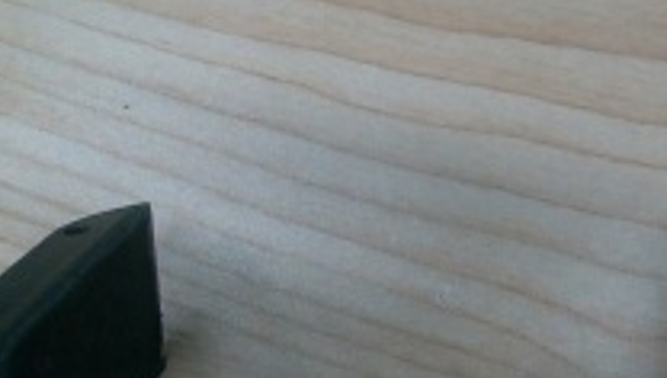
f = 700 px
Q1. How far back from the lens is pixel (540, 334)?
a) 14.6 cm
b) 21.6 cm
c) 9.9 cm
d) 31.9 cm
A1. c

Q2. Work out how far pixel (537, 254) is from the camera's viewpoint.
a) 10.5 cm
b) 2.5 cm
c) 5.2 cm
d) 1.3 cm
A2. a

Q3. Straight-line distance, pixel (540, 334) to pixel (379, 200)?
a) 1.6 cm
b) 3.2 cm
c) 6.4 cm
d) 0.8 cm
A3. b

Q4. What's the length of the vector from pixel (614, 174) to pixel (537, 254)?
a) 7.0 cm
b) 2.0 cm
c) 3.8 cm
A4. b

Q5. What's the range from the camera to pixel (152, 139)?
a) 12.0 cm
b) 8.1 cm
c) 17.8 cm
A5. a

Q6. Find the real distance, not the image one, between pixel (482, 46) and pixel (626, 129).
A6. 2.9 cm

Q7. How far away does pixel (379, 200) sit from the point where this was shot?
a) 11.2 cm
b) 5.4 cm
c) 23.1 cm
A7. a

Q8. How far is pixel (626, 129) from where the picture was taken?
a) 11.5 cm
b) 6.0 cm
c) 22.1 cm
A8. a

